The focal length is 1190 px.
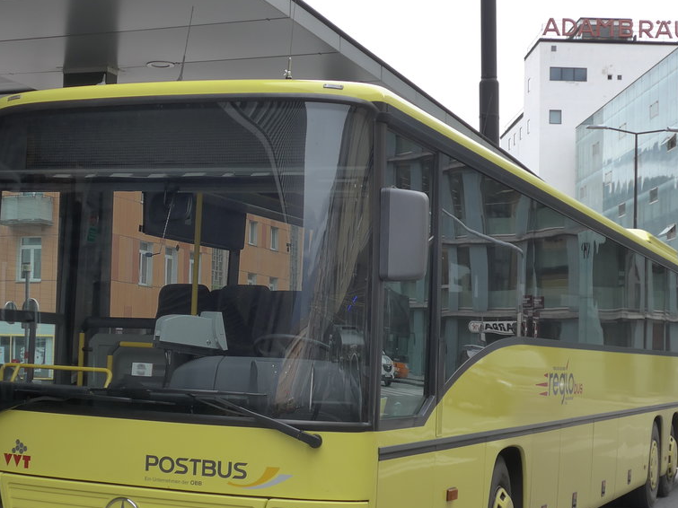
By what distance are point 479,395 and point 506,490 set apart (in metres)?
0.92

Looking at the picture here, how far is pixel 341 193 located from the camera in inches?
230

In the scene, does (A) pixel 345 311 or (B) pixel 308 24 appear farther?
(B) pixel 308 24

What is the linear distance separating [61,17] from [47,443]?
24.6 feet

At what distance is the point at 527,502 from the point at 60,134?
13.9 ft

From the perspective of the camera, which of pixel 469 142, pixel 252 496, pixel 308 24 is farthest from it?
pixel 308 24

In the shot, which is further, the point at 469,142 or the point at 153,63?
the point at 153,63

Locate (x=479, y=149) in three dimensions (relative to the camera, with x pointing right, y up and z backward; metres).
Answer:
(0.89, 0.67, -7.65)

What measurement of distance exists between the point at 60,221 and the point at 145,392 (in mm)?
1111

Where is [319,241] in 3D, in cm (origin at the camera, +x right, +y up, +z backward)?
(-10, 6, -578)

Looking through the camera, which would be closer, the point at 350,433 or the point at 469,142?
the point at 350,433

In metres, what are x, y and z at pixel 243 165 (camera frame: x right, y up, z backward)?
(-0.48, 0.44, -5.98)

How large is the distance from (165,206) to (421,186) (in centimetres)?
142

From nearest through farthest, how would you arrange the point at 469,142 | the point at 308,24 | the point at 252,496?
the point at 252,496
the point at 469,142
the point at 308,24

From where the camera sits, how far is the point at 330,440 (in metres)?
5.63

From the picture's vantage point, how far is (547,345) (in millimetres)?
9064

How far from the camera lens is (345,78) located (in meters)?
14.6

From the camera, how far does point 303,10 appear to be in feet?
40.8

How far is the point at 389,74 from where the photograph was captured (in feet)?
47.6

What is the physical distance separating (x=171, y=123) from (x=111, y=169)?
0.42 metres

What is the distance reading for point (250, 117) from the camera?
5.97m

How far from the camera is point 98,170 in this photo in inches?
246

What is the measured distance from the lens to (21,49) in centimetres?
1380
